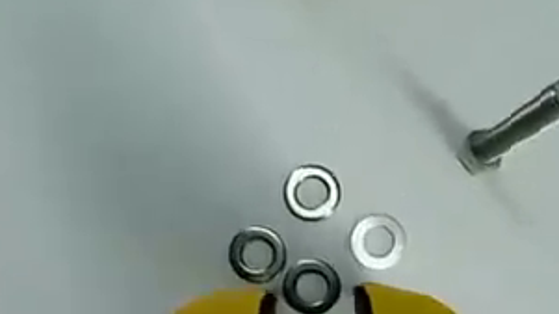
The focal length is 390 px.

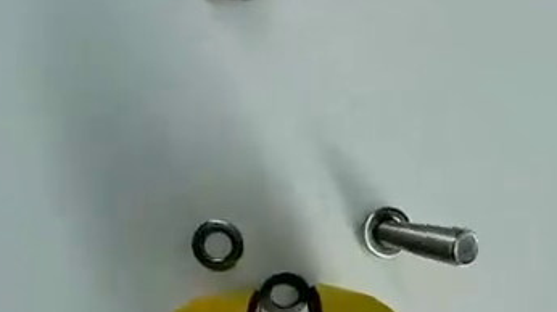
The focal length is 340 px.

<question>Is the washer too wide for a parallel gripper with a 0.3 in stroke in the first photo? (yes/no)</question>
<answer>yes</answer>
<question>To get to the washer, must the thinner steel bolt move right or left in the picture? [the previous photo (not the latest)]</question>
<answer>left</answer>
